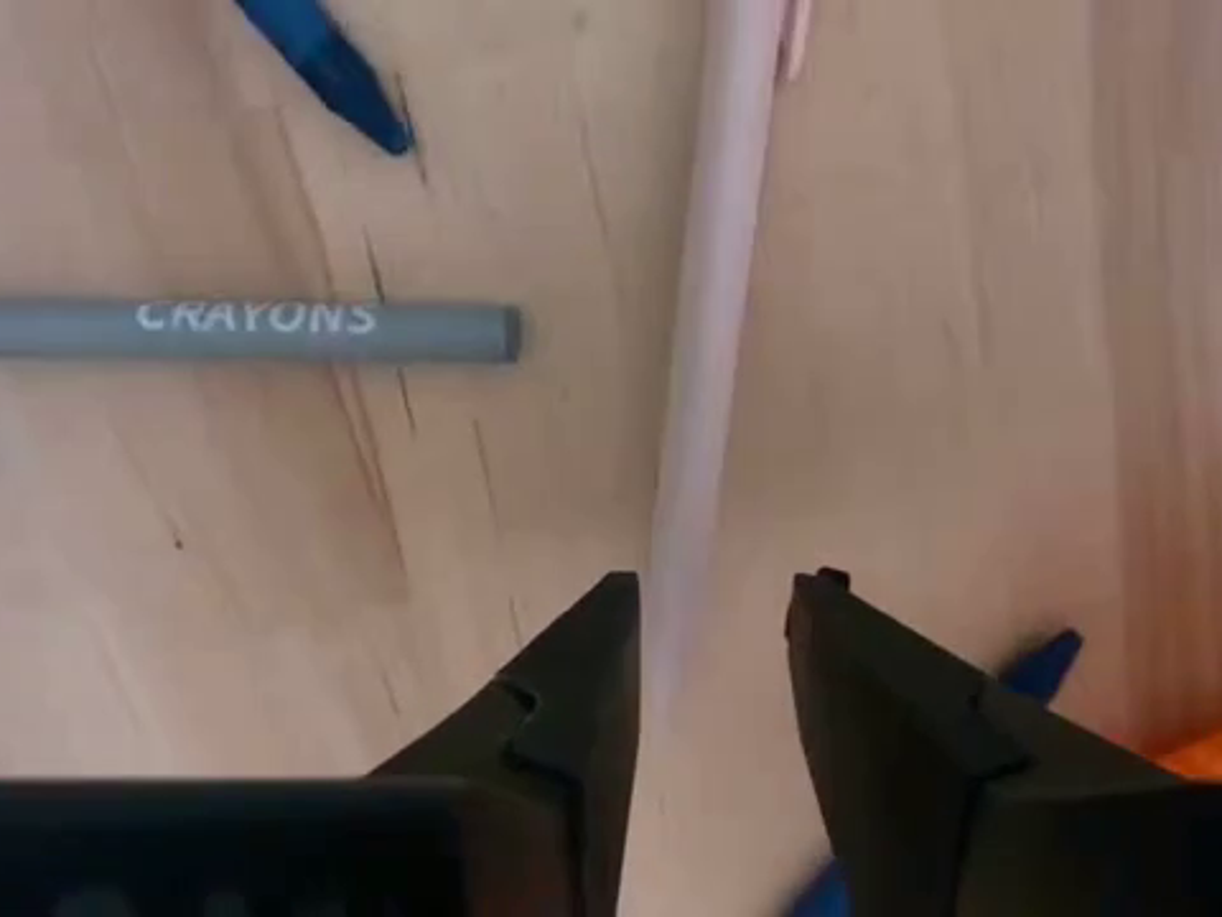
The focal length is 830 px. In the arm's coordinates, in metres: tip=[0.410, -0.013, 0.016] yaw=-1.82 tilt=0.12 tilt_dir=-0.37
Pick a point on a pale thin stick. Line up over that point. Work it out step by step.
Pale thin stick: at (703, 383)
Going straight down, the gripper lands at: (711, 552)
Gap right in the image ≈ -0.002 m
Gap up in the image ≈ 0.027 m
Image right, in the arm's axes = (cos(yaw), sin(yaw)) = (cos(-1.82), sin(-1.82)) = (-0.247, -0.969)
Image up, in the arm's axes = (-sin(yaw), cos(yaw)) = (0.969, -0.247)
Move = gap right × image right + gap up × image up = -0.002 × (-0.247, -0.969) + 0.027 × (0.969, -0.247) = (0.027, -0.005) m
New position = tip + move = (0.410, -0.013) + (0.027, -0.005) = (0.437, -0.018) m
Length of the move = √(0.027² + (-0.005)²) = 0.027 m
Lined up to begin with (within 0.02 m)? 0.027 ≥ 0.02, so no
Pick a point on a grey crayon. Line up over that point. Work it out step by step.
Grey crayon: at (220, 324)
Going straight down, the gripper lands at: (711, 552)
Gap right in the image ≈ -0.069 m
Gap up in the image ≈ 0.036 m
Image right, in the arm's axes = (cos(yaw), sin(yaw)) = (cos(-1.82), sin(-1.82)) = (-0.247, -0.969)
Image up, in the arm's axes = (-sin(yaw), cos(yaw)) = (0.969, -0.247)
Move = gap right × image right + gap up × image up = -0.069 × (-0.247, -0.969) + 0.036 × (0.969, -0.247) = (0.052, 0.058) m
New position = tip + move = (0.410, -0.013) + (0.052, 0.058) = (0.462, 0.045) m
Length of the move = √(0.052² + 0.058²) = 0.078 m
Lined up to begin with (within 0.02 m)? 0.078 ≥ 0.02, so no
